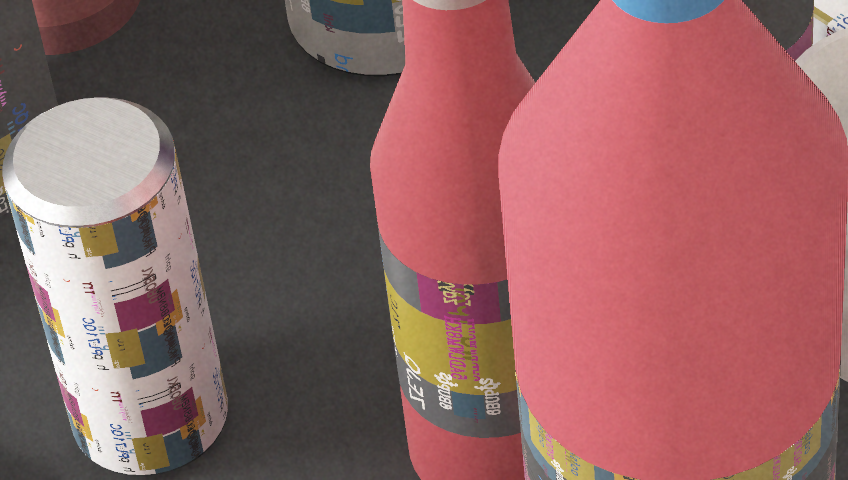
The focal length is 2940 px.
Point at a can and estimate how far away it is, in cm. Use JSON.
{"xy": [118, 283], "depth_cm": 90.0}
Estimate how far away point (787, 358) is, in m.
0.744
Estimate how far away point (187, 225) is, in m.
0.915
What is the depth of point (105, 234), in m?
0.882
